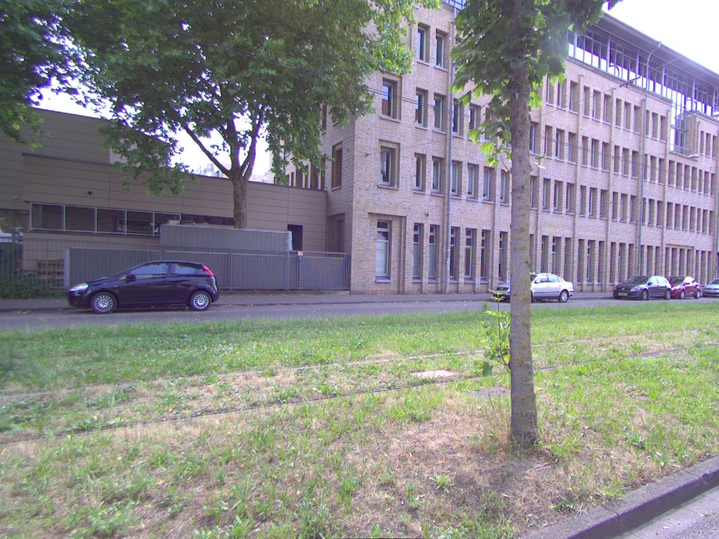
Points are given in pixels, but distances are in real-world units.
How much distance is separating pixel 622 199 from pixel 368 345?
106 ft

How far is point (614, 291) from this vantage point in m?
26.1

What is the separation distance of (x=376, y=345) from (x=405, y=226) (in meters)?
15.8

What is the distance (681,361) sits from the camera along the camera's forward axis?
22.6 ft

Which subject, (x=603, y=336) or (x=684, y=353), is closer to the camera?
(x=684, y=353)

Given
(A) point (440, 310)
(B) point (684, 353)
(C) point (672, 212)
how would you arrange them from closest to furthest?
(B) point (684, 353) < (A) point (440, 310) < (C) point (672, 212)

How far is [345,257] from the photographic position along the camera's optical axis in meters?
21.4

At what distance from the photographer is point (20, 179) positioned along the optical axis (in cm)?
1801

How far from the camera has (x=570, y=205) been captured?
29263mm

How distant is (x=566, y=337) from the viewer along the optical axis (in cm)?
912

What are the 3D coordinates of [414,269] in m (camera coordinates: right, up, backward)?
(3.00, 0.02, -23.79)

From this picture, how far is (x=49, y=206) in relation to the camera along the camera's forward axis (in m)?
22.2

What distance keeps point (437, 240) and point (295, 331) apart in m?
16.2

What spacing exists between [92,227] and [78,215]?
4.43 metres

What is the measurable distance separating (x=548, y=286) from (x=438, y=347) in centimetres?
1598

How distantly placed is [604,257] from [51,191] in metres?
32.5

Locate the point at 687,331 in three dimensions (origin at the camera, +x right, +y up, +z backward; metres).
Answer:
(8.03, -1.46, -10.36)

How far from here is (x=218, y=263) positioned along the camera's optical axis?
61.2 feet

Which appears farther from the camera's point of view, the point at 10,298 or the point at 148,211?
the point at 148,211

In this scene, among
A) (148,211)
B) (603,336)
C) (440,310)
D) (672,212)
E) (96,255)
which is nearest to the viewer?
(603,336)

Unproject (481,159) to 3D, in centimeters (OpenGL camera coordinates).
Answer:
(95, 82, -338)

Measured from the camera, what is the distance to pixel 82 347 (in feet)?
22.9

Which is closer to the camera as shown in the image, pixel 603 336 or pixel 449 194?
pixel 603 336
